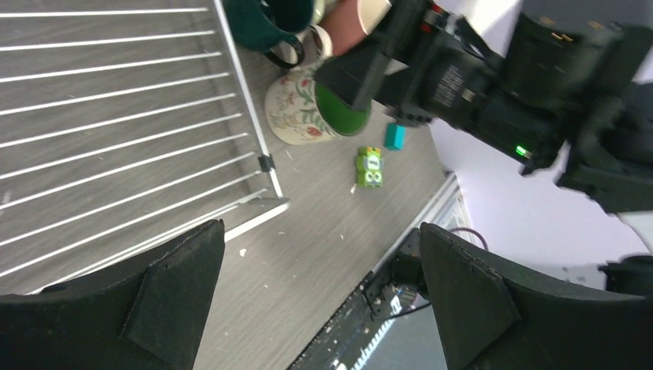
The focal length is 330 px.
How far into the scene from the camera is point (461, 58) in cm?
26.0

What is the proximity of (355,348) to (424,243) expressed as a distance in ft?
1.697

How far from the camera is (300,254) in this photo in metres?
0.510

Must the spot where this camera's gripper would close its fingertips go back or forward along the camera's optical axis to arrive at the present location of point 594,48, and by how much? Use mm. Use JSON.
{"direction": "forward", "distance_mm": 26}

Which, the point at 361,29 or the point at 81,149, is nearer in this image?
the point at 81,149

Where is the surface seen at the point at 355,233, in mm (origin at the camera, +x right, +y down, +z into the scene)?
(51, 83, 592)

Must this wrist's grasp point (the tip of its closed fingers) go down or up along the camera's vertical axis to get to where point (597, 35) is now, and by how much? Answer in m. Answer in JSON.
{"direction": "up", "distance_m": 0.096}

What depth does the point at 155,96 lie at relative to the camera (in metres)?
0.372

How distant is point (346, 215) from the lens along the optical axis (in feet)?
1.889

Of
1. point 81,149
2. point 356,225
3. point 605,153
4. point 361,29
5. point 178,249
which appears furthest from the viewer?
point 356,225

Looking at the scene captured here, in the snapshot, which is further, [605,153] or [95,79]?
[95,79]

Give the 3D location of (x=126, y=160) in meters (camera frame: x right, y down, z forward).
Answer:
(-0.214, -0.028, 0.353)

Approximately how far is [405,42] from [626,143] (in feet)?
0.538

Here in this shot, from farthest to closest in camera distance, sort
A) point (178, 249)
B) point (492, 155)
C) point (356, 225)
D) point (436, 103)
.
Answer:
point (492, 155) > point (356, 225) > point (436, 103) > point (178, 249)

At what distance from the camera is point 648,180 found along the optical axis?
19.8 centimetres

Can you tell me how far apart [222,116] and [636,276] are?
0.512 m

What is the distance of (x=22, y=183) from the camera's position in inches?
11.71

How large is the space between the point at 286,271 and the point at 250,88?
0.871 ft

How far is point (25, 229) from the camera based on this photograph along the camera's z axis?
0.979ft

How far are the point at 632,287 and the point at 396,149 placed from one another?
0.391 meters

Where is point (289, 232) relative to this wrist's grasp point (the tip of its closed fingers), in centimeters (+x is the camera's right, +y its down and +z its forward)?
(-5.2, 4.9, 34.7)

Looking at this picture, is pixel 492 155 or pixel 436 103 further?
pixel 492 155

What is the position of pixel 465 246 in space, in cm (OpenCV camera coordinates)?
(4.5, 1.9, 10.8)

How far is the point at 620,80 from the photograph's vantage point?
0.614 ft

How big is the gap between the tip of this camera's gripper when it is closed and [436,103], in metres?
0.178

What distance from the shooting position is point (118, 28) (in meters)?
0.347

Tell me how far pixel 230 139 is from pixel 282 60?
13.0cm
